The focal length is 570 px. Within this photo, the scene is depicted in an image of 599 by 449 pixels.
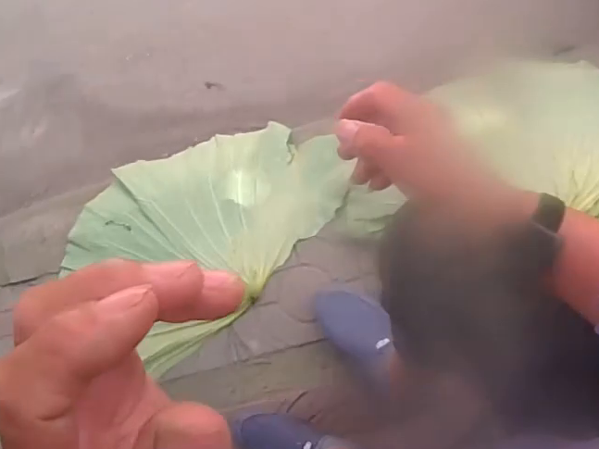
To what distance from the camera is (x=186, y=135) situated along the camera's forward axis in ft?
3.663

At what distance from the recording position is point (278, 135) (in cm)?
103.3

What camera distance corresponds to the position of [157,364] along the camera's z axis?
912mm

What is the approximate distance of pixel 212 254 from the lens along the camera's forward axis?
97.4 cm

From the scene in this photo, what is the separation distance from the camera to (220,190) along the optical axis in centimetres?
101.3

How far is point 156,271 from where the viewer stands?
163 millimetres

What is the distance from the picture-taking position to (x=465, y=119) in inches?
35.09
